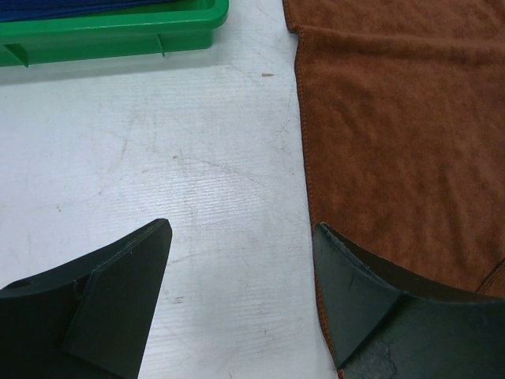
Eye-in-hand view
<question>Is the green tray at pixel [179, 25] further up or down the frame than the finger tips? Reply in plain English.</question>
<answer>The green tray at pixel [179, 25] is further up in the frame.</answer>
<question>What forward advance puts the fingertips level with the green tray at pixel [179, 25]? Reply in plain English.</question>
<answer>17.5 cm or so.</answer>
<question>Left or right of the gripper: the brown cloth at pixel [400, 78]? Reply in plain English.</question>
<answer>Right, I think.</answer>
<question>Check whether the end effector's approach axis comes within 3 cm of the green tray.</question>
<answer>nope</answer>
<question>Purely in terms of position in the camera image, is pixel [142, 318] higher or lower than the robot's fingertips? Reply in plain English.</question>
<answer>Pixel [142, 318] is lower in the camera image.</answer>
